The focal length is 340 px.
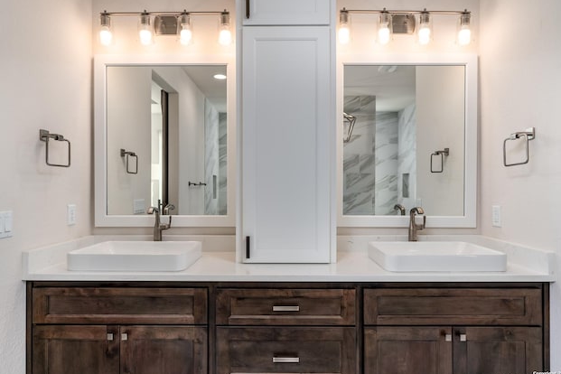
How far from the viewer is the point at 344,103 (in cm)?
209

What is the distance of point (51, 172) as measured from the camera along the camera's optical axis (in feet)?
5.64

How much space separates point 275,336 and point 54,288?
3.31ft

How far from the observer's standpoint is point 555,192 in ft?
4.81

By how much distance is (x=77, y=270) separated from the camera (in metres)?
1.58

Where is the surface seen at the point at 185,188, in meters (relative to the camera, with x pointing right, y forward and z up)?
(-0.59, 2.11, -0.01)

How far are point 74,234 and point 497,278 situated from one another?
7.12ft

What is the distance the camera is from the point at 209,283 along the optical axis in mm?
1526

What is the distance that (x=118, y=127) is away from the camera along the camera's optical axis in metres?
2.13

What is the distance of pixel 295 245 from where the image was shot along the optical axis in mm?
1768

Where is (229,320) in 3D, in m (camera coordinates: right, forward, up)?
(-0.23, 1.51, -0.59)

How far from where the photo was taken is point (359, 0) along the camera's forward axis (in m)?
2.10

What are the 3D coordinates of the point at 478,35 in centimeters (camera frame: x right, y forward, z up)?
(121, 208, 92)

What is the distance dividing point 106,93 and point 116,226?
0.82 m

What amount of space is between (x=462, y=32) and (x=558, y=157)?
98 cm

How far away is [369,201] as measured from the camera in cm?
208

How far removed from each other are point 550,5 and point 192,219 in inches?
81.9

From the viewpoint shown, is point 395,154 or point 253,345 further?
point 395,154

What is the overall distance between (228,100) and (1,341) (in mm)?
1589

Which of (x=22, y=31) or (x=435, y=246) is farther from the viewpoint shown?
(x=435, y=246)

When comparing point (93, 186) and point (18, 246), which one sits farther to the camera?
point (93, 186)
